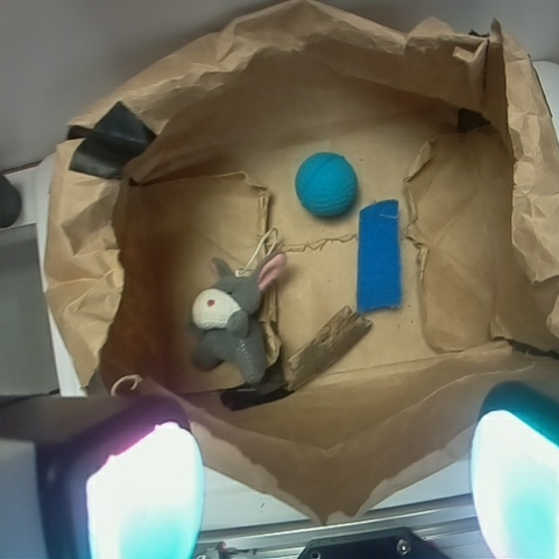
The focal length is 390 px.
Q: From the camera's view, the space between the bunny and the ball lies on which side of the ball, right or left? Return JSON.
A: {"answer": "left"}
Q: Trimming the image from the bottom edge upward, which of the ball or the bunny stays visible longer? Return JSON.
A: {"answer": "the ball"}
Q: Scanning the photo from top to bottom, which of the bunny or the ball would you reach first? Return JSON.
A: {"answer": "the ball"}
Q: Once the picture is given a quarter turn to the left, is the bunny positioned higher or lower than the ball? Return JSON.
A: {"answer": "lower"}
